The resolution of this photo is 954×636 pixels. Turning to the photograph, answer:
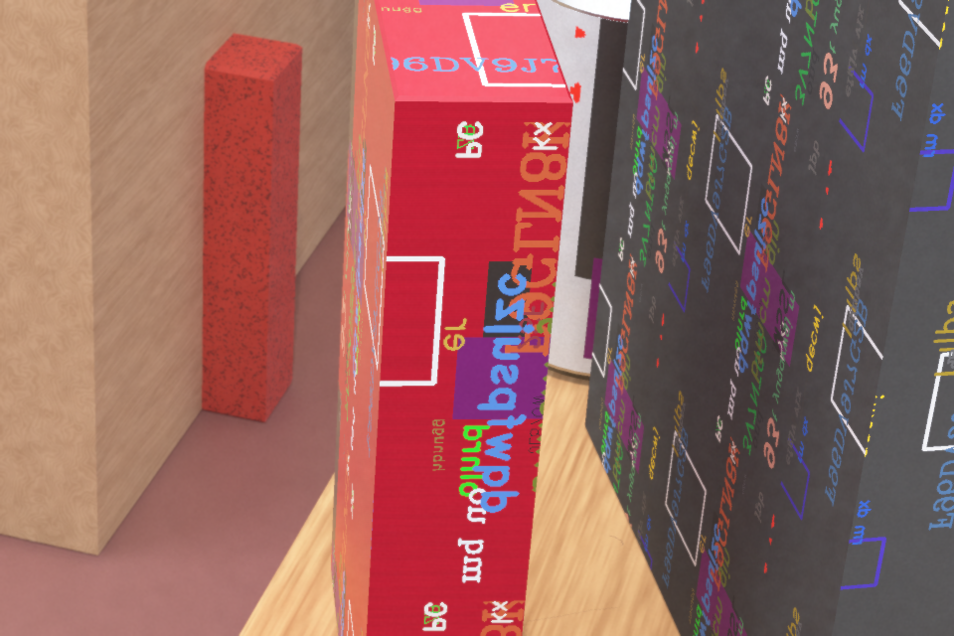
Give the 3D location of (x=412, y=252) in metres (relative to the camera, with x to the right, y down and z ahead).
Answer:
(-0.012, -0.013, 0.450)

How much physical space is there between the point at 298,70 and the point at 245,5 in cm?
7.8

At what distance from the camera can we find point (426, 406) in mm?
468

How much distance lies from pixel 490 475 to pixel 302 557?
0.449ft

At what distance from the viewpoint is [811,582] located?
490 mm

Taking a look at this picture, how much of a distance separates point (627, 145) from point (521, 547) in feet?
0.507

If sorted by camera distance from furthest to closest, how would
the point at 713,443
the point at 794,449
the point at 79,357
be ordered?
the point at 79,357 → the point at 713,443 → the point at 794,449

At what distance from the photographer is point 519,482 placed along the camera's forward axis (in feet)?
1.577

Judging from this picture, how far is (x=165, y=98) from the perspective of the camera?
1821mm

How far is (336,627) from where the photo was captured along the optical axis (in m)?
0.579

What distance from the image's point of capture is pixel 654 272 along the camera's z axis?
0.591 metres

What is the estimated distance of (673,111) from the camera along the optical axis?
1.863ft

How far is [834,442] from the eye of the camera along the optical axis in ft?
1.552

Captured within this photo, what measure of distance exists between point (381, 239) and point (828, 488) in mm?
106

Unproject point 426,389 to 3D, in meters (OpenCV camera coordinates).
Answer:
(-0.010, 0.014, 0.466)

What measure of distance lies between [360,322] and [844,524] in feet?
0.378

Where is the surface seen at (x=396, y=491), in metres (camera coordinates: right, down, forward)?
(-0.017, 0.036, 0.478)

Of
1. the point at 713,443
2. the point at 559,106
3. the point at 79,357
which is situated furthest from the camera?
the point at 79,357

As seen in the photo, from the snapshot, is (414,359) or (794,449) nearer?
(414,359)

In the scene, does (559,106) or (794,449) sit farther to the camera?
(794,449)

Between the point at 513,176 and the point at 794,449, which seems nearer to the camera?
the point at 513,176

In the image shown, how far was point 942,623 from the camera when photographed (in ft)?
1.591
